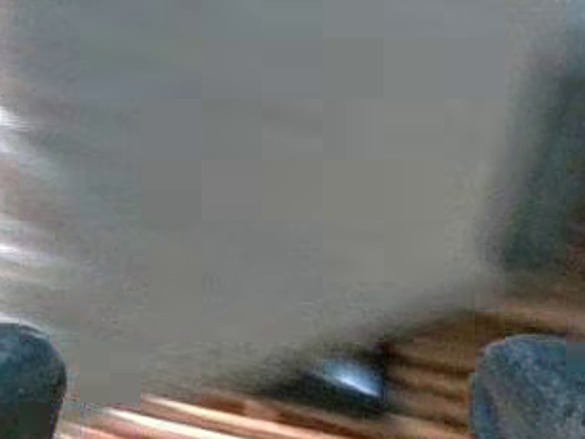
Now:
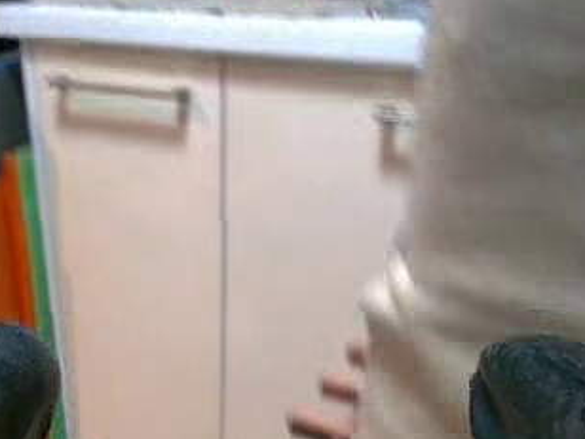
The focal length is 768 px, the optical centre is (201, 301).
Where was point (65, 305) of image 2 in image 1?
out of view
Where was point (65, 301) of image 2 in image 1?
out of view
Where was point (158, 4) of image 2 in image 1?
out of view
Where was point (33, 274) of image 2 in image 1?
out of view
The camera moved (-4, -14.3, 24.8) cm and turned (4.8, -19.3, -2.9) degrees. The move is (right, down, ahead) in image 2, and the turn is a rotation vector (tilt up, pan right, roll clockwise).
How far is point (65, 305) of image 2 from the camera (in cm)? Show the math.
Match in image 1: out of view, so can't triangulate
Depth by eye ≈ 112.2 cm
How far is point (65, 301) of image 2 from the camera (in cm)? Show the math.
Match in image 1: out of view, so can't triangulate
Depth by eye ≈ 111.9 cm
